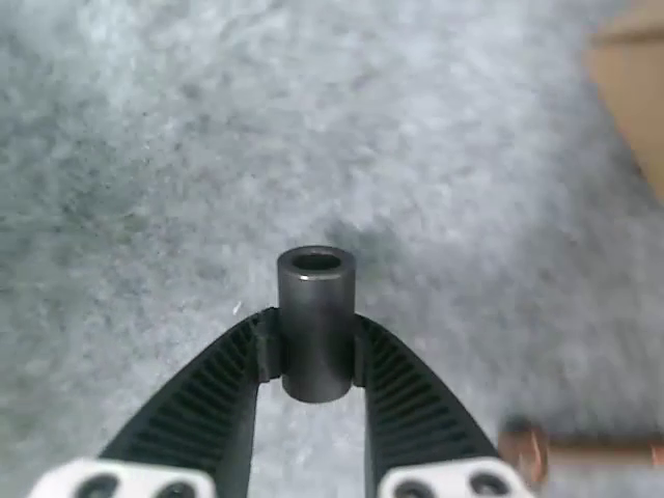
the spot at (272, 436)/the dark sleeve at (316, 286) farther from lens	The spot at (272, 436)
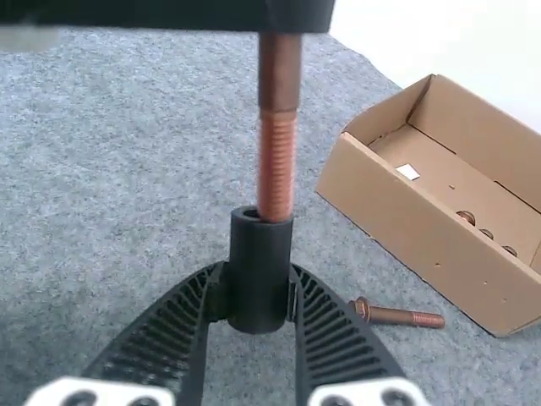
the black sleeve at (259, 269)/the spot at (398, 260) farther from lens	The spot at (398, 260)
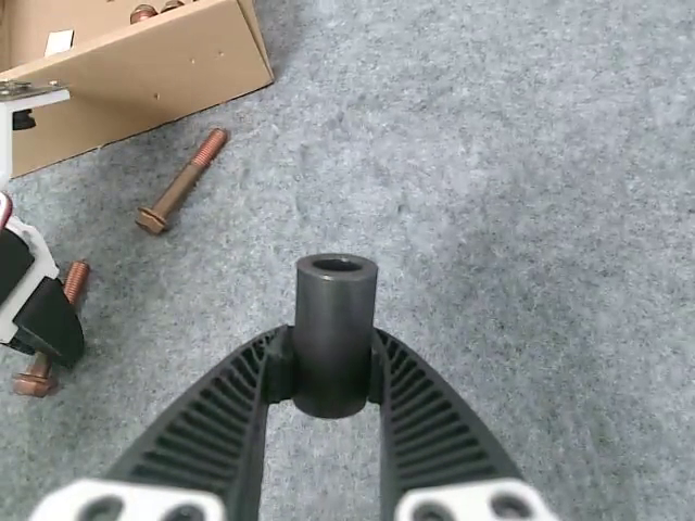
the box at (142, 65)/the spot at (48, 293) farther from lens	The box at (142, 65)
